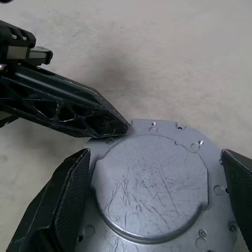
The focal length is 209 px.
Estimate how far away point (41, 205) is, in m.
0.06
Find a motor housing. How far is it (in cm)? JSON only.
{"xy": [151, 183], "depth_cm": 9.3}
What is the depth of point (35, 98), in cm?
10.1
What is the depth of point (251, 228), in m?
0.07
